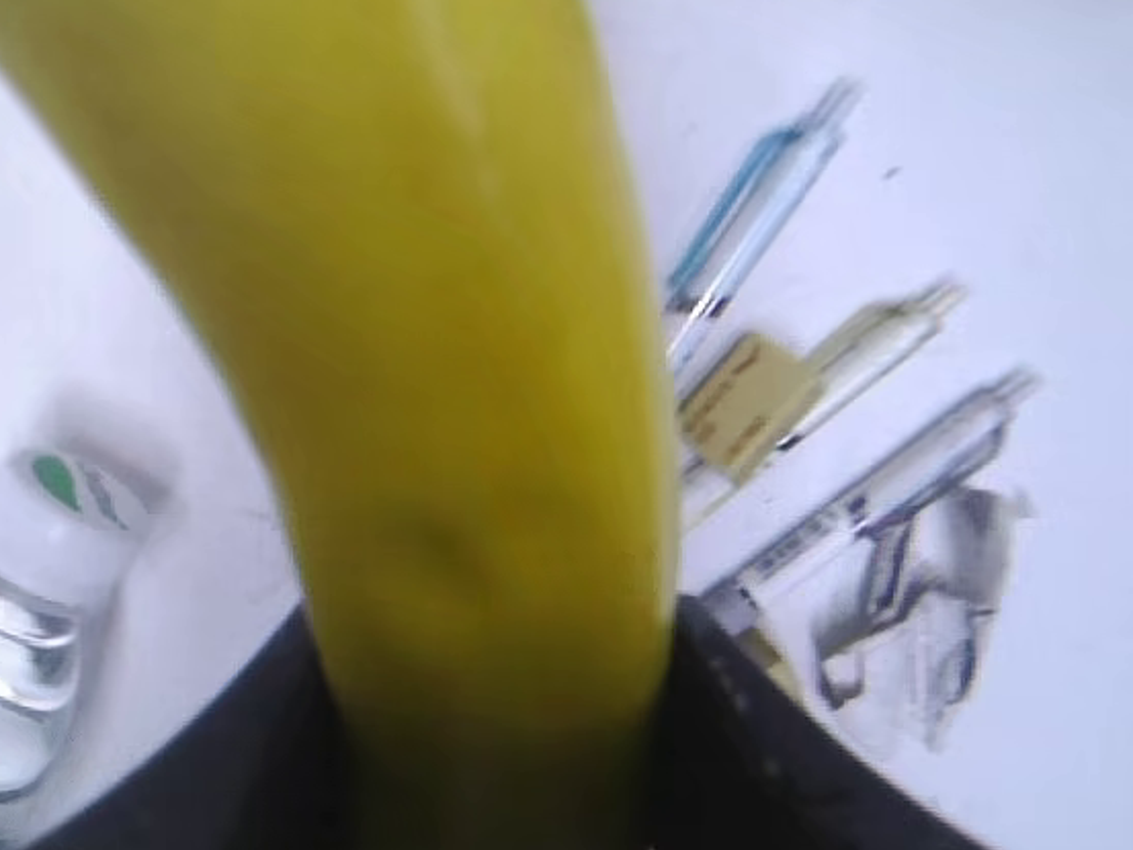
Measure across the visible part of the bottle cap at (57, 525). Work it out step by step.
Actual size ≈ 3.5 cm
Endpoints: (17, 587), (96, 468)
Size in pixels = √((96 - 17)² + (587 - 468)²) = 143 px
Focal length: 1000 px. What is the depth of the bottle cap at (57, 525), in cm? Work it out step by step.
Distance = focal length × actual size / size in pixels = 1000 × 3.5 / 143 = 24.5 cm
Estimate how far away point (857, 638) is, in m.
0.310
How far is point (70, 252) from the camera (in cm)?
23.9
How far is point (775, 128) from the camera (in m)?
0.263
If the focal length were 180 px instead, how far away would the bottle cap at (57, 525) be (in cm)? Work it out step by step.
Distance = focal length × actual size / size in pixels = 180 × 3.5 / 143 = 4.4 cm
